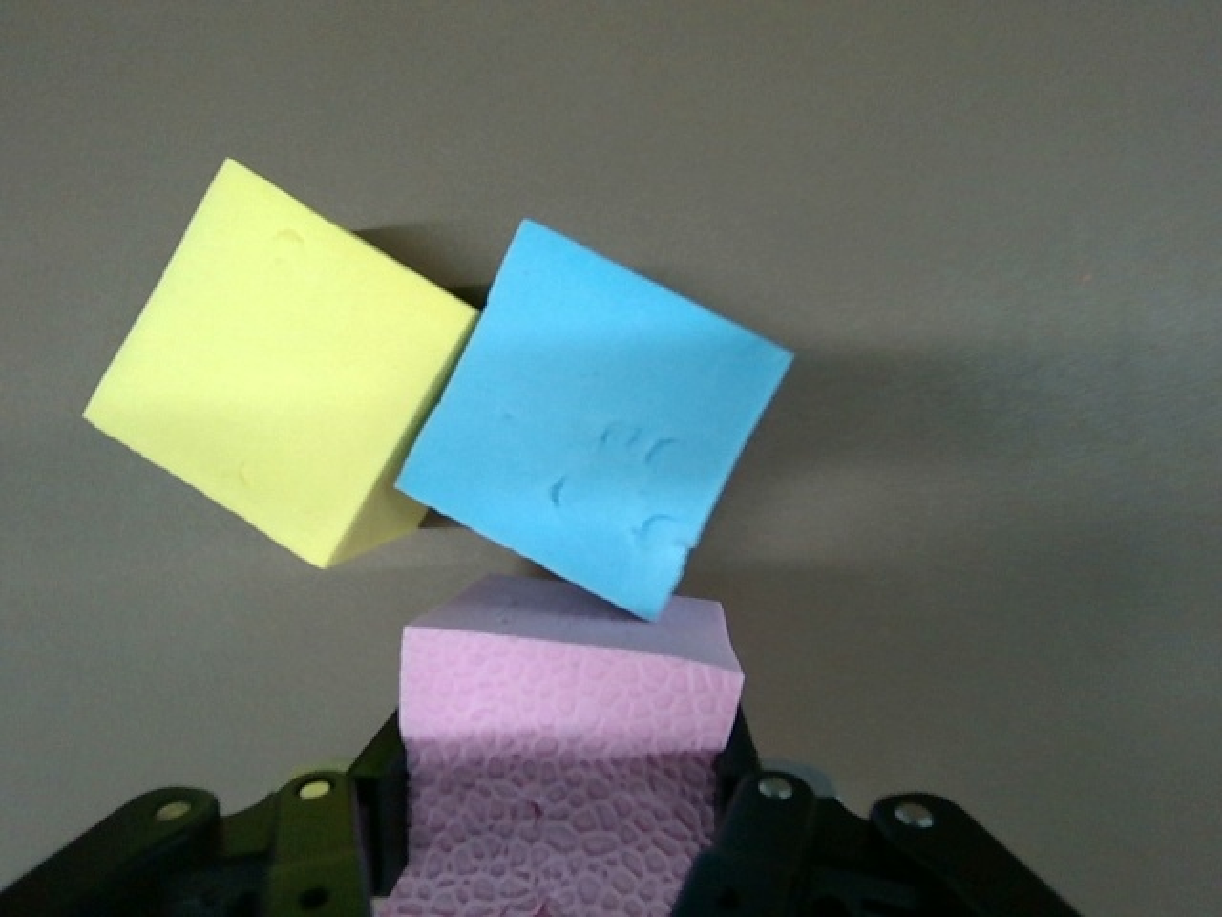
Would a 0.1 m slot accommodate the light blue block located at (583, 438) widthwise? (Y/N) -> Y.
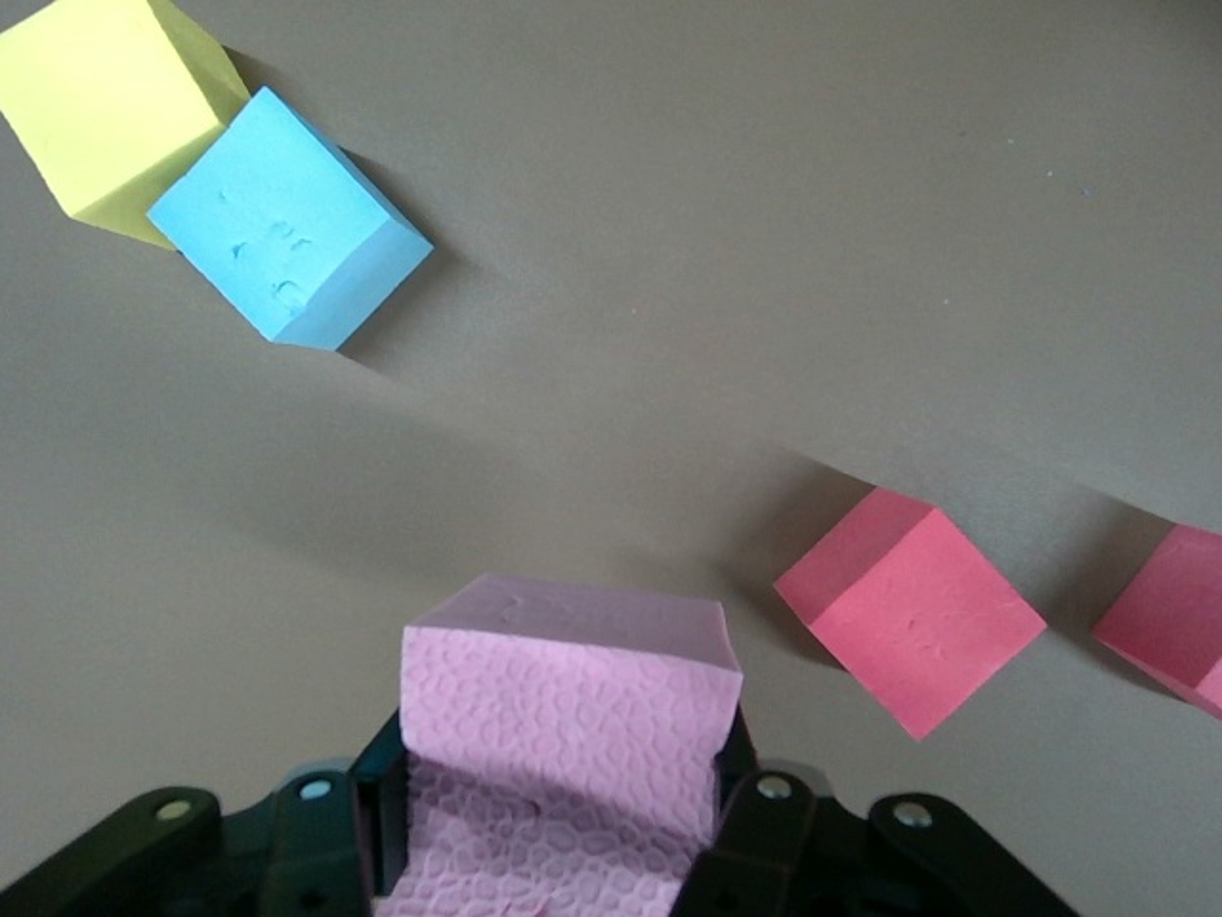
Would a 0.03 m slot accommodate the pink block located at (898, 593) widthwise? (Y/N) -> N.
